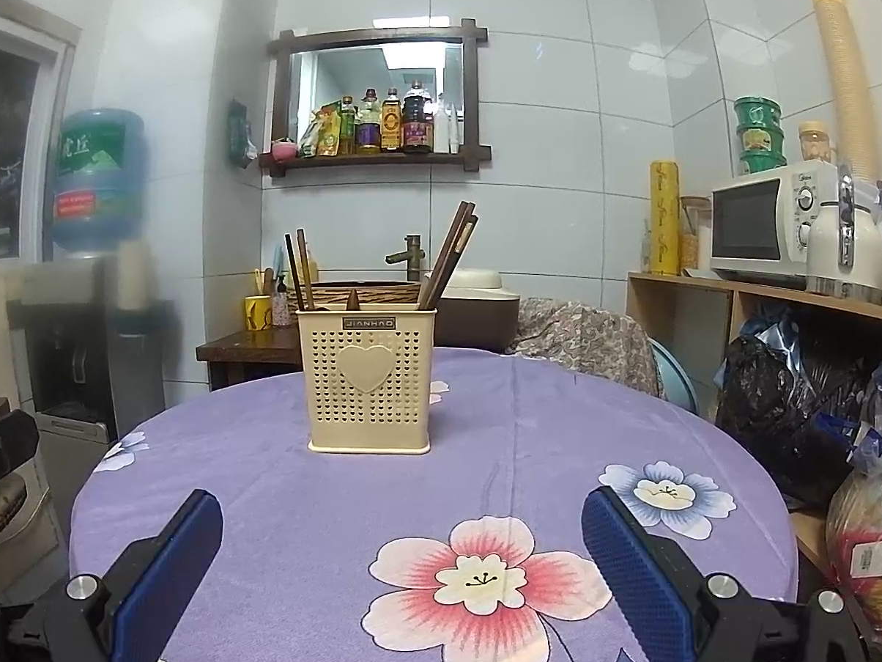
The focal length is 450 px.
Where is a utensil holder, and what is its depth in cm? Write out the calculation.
Pixel: (365, 361)
Endpoints: (305, 379), (429, 379)
Size in pixels = 429 − 305 = 124 px
Physical size ≈ 13.1 cm
Distance = focal length × physical size ÷ size in pixels = 450 × 13.1 ÷ 124 = 47.5 cm
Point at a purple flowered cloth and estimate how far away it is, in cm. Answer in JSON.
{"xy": [402, 652], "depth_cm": 21.6}
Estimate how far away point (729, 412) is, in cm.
72.9
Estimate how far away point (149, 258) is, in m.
0.97
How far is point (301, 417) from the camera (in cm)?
59.1
